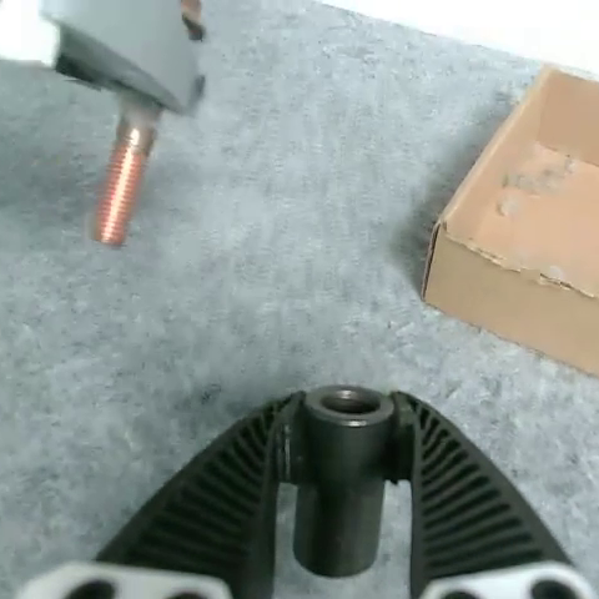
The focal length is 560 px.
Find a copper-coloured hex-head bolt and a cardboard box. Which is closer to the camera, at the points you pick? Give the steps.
Copper-coloured hex-head bolt: at (134, 140), depth ≈ 15.3 cm
Cardboard box: at (598, 174), depth ≈ 33.7 cm
Compare the depths: 15.3 < 33.7
Closer: copper-coloured hex-head bolt
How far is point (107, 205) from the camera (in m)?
0.154
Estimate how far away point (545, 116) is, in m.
0.335
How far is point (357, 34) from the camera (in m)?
0.437
